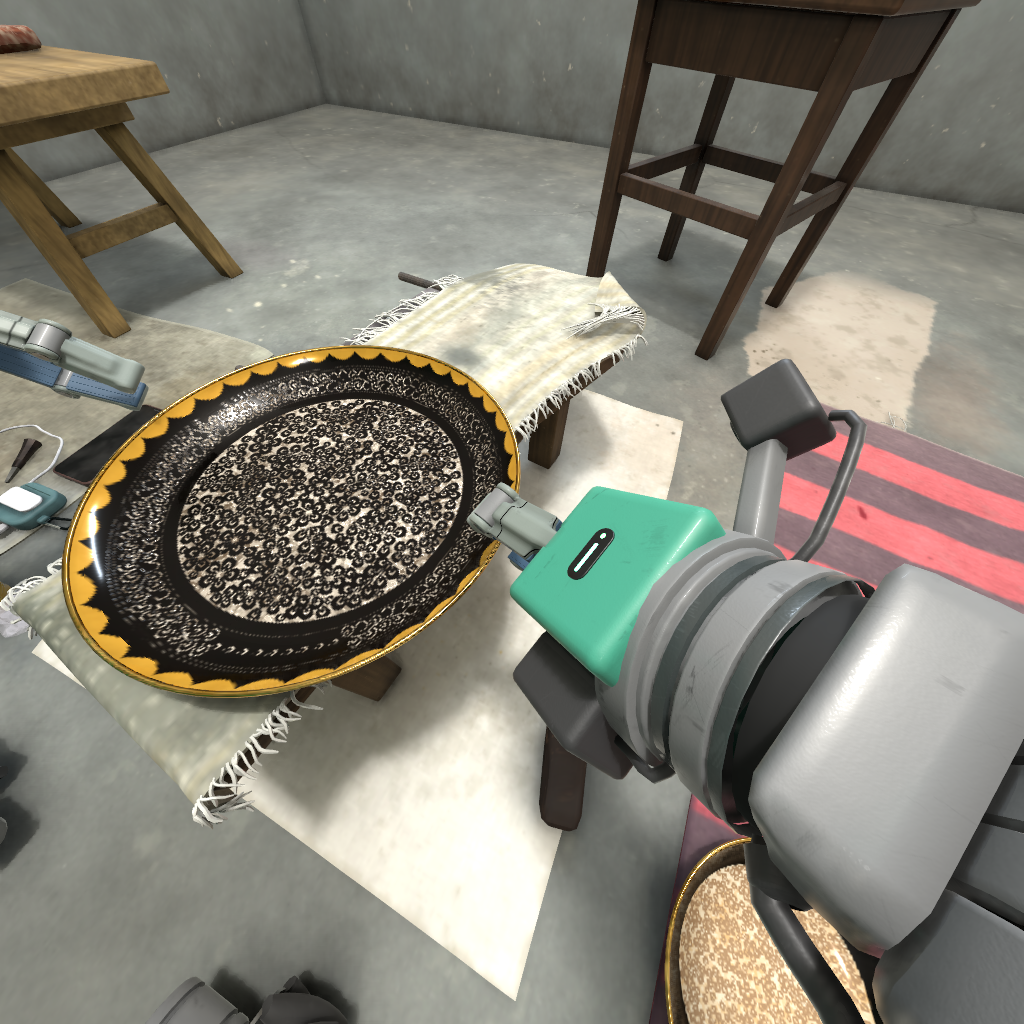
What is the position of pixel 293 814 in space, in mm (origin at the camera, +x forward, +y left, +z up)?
(344, 206, -285)

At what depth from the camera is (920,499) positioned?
0.561 m

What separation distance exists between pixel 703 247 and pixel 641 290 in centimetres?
34.0

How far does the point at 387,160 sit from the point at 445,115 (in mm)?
616

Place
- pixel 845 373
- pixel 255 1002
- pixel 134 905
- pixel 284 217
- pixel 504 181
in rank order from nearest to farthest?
pixel 255 1002 < pixel 134 905 < pixel 845 373 < pixel 284 217 < pixel 504 181

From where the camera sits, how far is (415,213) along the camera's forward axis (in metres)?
1.133

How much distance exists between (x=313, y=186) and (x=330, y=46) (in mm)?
1179

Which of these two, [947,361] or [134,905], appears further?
[947,361]

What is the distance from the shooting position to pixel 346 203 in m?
1.166

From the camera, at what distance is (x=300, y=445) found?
325 mm

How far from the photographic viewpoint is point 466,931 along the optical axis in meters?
0.305

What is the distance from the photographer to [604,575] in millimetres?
101

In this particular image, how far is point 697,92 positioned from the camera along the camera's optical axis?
1344 millimetres

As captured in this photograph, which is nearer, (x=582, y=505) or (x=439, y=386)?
(x=582, y=505)

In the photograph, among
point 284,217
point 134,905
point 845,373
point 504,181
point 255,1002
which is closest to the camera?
point 255,1002

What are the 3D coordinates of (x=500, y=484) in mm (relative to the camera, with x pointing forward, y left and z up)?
(175, 6, 13)

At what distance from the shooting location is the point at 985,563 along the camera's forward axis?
503 millimetres

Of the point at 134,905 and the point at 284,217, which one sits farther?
the point at 284,217

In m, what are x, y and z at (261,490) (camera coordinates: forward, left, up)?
(0.297, 0.204, 0.017)

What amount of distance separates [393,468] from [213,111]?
2.325 m

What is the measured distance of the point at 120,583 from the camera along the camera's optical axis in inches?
9.45

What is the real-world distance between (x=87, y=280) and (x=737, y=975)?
1327 millimetres

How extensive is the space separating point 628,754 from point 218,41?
8.712 ft
